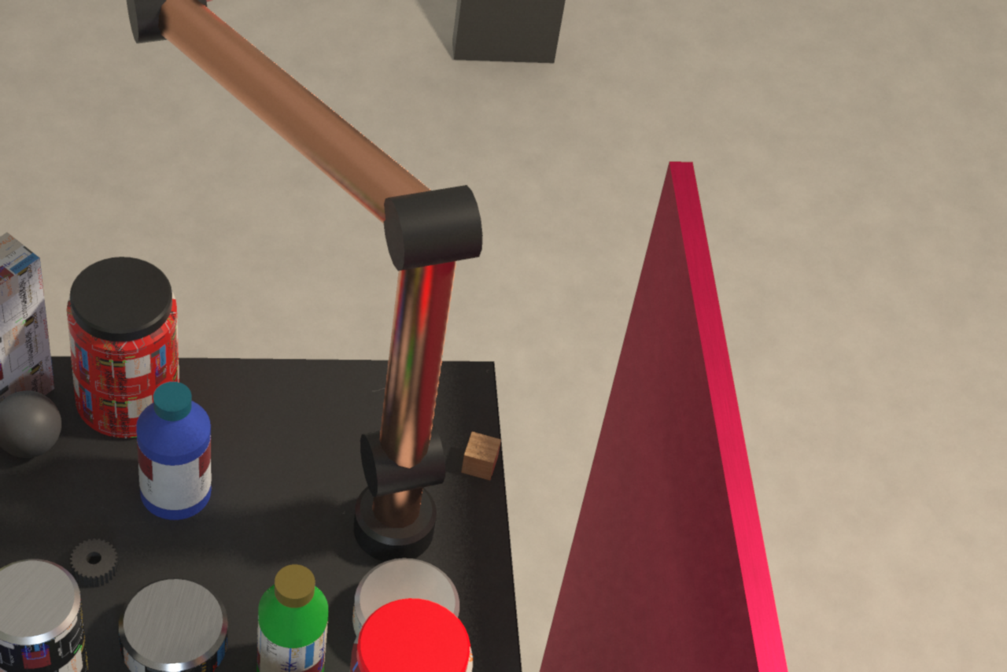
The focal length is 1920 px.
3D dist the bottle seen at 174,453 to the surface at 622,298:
1.33 meters
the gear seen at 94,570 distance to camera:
1.56 meters
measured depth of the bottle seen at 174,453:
1.54 meters
